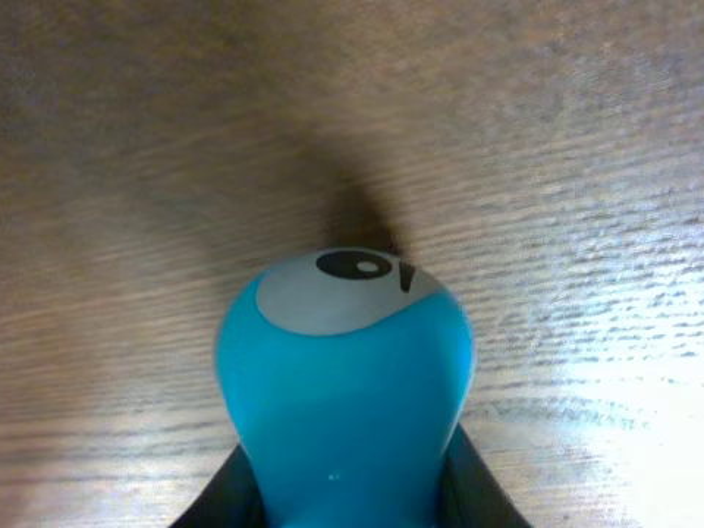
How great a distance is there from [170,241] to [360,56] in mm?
68

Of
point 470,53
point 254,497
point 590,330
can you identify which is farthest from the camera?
point 590,330

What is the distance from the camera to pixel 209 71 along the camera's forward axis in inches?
4.27

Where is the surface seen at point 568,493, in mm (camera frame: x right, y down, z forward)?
(64, 68, 142)

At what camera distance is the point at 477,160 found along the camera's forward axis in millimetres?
109

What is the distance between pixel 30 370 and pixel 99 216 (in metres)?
0.065

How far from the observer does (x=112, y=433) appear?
157 mm

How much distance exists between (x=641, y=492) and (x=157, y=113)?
16.8 centimetres

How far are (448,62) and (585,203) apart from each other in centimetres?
4.5

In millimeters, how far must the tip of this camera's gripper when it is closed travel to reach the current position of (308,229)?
51

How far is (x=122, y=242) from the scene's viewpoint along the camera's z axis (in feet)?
0.421

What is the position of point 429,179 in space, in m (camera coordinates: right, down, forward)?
(0.018, -0.020, 0.112)

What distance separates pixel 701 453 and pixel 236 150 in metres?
0.147

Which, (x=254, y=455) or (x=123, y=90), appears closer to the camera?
(x=254, y=455)

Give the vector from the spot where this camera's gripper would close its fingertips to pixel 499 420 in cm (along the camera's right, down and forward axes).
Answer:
(4.5, 1.0, 4.0)

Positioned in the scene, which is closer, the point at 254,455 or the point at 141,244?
the point at 254,455

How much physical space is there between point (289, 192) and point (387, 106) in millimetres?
31

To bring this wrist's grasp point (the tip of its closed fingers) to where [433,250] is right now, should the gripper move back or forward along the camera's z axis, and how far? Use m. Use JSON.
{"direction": "forward", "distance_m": 0.023}

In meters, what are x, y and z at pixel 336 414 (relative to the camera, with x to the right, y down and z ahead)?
(-0.002, 0.020, 0.064)

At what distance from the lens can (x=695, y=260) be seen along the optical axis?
11.2 centimetres

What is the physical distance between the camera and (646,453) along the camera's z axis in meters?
0.134

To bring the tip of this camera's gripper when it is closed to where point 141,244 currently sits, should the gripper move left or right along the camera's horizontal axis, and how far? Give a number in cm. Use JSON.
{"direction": "left", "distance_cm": 5.4}

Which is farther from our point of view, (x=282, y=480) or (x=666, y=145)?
(x=666, y=145)

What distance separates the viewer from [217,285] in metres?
0.130

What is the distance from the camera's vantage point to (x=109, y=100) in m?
0.114

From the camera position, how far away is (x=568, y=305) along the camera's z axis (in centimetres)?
12.0

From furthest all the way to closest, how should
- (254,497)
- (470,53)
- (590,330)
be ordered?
(590,330)
(470,53)
(254,497)
